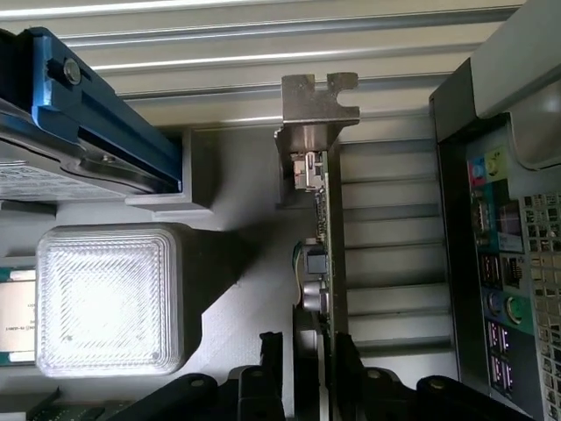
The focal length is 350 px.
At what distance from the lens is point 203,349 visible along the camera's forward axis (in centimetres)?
19.9

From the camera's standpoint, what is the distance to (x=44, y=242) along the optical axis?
6.4cm

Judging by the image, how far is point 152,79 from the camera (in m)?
0.217

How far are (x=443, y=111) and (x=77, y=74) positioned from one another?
0.173 meters

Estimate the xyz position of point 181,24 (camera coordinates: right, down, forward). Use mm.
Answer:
(-62, -121, 218)

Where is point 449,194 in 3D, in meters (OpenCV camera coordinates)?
(0.095, -0.011, 0.192)

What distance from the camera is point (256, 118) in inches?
8.36

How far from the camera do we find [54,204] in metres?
0.204

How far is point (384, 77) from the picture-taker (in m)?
0.211

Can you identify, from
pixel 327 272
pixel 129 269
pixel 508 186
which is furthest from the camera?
pixel 508 186

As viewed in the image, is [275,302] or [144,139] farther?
[275,302]

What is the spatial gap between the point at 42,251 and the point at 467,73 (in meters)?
0.179

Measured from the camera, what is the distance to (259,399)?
8.6 centimetres

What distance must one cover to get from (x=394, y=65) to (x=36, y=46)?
193 millimetres

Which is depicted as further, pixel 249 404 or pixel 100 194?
pixel 100 194

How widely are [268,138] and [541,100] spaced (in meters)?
0.133

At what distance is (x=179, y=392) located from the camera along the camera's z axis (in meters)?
0.091

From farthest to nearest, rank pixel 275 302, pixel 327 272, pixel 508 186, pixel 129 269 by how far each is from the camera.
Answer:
pixel 275 302 → pixel 508 186 → pixel 327 272 → pixel 129 269

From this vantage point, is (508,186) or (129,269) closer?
(129,269)

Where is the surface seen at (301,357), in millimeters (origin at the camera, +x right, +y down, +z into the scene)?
(8, 52, 126)

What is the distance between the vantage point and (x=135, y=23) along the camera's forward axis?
219 millimetres

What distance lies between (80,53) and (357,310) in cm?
23.7

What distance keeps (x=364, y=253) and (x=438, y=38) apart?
0.142 m
